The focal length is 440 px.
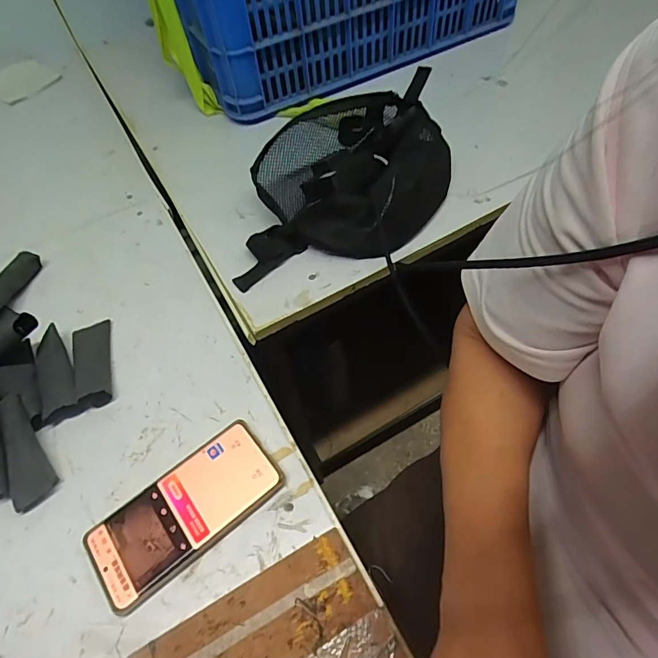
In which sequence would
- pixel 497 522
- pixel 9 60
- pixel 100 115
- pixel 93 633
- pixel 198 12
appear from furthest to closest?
pixel 9 60, pixel 100 115, pixel 198 12, pixel 93 633, pixel 497 522

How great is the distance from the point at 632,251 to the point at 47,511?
474mm

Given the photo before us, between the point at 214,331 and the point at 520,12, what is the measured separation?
76.6 centimetres

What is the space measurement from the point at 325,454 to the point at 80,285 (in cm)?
64.1

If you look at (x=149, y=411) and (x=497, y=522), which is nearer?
(x=497, y=522)

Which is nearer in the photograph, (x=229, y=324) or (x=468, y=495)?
(x=468, y=495)

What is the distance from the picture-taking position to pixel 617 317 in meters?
0.200

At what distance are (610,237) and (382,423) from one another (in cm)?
88.0

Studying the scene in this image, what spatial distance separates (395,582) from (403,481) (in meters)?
0.109

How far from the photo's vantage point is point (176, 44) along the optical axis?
675mm

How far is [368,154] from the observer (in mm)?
549

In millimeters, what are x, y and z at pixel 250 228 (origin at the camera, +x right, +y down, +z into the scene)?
(-101, -129, 569)

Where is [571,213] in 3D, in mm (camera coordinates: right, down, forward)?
(112, -54, 206)

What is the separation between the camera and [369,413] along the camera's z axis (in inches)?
39.37

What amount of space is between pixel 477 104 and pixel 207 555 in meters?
0.734

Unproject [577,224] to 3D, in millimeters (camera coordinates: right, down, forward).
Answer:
(114, -48, 205)

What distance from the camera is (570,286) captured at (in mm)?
225

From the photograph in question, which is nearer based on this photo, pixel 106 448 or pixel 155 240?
pixel 106 448

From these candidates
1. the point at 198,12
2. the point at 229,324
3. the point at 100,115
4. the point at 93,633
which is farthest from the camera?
the point at 100,115

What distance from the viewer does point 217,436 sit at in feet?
1.337

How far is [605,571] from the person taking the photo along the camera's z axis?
0.264 m

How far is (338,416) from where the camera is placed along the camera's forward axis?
97.8cm

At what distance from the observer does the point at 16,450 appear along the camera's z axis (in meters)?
0.407
